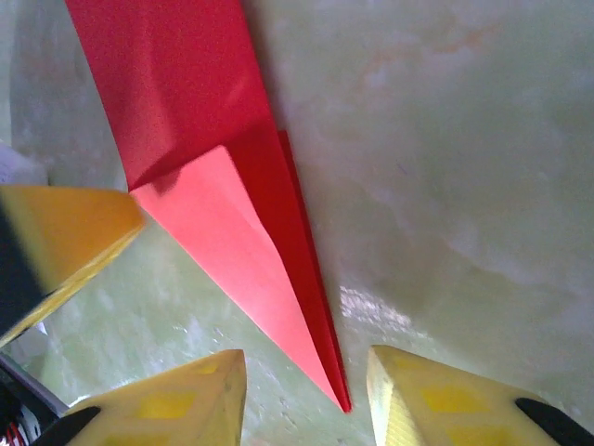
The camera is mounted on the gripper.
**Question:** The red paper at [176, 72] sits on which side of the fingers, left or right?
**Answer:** Going by the photo, left.

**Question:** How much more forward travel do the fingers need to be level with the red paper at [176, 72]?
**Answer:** 8 cm in the pointing direction.

